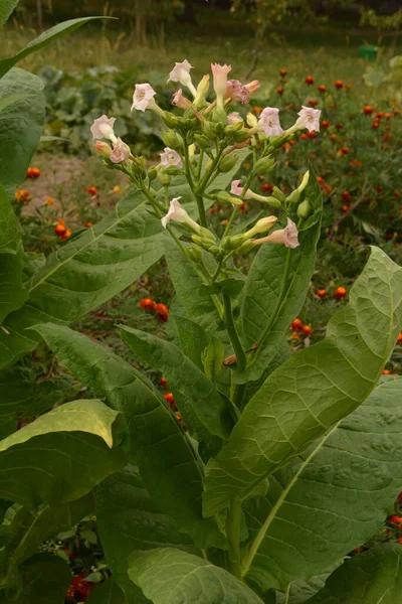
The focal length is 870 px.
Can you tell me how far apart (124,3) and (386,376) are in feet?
74.4

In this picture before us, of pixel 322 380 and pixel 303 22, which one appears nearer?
pixel 322 380

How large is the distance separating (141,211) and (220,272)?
420 millimetres

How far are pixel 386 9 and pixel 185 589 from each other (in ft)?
90.7

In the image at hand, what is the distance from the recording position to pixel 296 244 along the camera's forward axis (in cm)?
127

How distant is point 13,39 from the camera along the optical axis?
13.0 meters

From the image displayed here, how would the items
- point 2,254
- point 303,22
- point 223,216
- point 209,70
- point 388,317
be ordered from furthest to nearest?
point 303,22
point 209,70
point 223,216
point 2,254
point 388,317

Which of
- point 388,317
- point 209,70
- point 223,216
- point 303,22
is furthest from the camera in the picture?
point 303,22

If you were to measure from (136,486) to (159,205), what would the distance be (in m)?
0.54

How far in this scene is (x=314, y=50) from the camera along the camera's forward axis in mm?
18719

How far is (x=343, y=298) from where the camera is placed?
3.47 m

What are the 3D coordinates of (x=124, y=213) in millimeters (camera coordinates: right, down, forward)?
(-152, -174, 1722)

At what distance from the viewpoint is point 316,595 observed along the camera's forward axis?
5.23ft

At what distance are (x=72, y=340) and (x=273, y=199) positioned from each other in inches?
15.3

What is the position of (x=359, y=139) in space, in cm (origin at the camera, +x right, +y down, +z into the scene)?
(93, -96, 512)

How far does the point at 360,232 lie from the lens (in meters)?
4.68

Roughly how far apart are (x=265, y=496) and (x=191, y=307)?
1.28 ft

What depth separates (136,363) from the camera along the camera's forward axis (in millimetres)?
2811

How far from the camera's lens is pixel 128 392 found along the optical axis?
143cm

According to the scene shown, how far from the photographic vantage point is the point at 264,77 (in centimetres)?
1269

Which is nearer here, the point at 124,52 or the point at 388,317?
the point at 388,317

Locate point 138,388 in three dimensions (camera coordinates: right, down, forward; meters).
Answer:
(-0.11, 0.14, 1.46)

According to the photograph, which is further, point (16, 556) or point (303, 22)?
point (303, 22)
